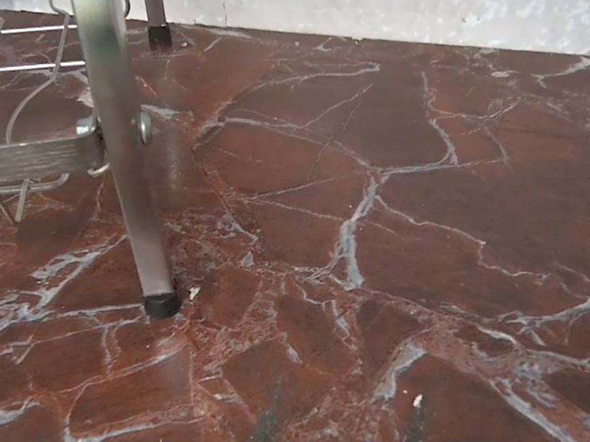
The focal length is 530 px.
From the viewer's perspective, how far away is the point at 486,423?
0.639ft

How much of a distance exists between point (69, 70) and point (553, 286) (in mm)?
313

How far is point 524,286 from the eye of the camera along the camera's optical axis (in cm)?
24.3

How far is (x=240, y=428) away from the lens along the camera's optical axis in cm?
18.9

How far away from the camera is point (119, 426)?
7.40 inches

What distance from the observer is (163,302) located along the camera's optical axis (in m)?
0.218

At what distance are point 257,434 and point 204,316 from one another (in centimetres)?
5.5

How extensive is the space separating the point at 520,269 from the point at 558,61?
0.666 ft

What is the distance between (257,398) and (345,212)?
107mm

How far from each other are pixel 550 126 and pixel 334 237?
166mm

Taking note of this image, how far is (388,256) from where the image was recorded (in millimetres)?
252

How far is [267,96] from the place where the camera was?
0.345 m

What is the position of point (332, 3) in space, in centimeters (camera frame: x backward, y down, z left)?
(-42.8, -15.6, -2.8)

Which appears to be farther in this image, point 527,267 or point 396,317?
point 527,267

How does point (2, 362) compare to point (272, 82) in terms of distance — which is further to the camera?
point (272, 82)

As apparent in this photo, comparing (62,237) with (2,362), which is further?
(62,237)

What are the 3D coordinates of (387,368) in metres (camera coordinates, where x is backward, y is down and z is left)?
(-0.210, 0.056, -0.036)

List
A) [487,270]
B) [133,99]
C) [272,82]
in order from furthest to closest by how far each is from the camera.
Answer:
[272,82] > [487,270] > [133,99]

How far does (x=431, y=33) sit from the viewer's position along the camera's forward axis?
43.4 cm

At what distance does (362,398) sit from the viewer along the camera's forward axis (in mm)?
200

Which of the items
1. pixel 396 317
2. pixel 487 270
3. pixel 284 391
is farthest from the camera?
pixel 487 270

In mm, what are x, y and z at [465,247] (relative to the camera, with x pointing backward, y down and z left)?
(-259, 13, -82)

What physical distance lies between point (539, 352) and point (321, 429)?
0.097 m
